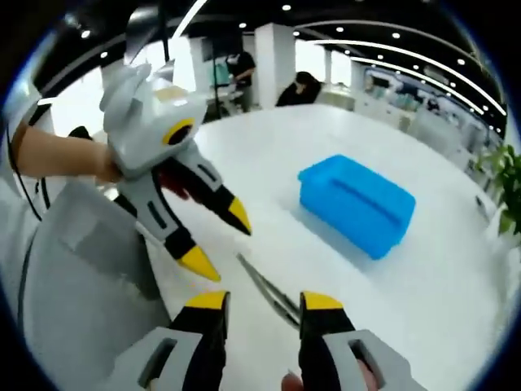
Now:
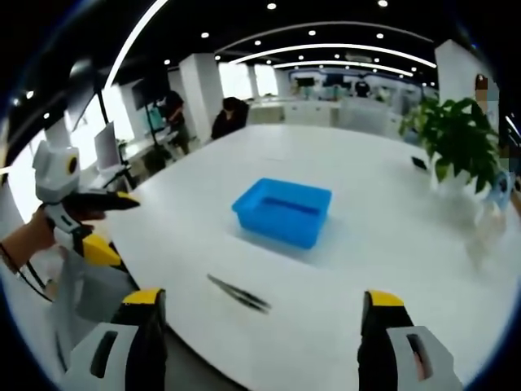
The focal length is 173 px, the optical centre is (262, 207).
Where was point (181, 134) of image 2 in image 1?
[245, 96]
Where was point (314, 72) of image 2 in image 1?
[390, 76]
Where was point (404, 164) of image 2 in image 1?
[468, 202]
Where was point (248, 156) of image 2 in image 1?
[318, 131]
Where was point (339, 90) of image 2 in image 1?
[412, 101]
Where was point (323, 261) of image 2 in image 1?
[387, 281]
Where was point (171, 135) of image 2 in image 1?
[234, 94]
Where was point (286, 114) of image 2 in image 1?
[356, 107]
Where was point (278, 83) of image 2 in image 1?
[353, 76]
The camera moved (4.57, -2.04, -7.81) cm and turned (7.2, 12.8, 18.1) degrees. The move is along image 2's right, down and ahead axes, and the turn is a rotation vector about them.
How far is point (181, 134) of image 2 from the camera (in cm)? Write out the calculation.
In image 1: (245, 96)
Lens distortion: too large to triangulate
Estimated depth ≈ 231.7 cm
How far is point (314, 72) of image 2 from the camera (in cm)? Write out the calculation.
In image 1: (390, 76)
Lens distortion: too large to triangulate
Estimated depth ≈ 421.9 cm
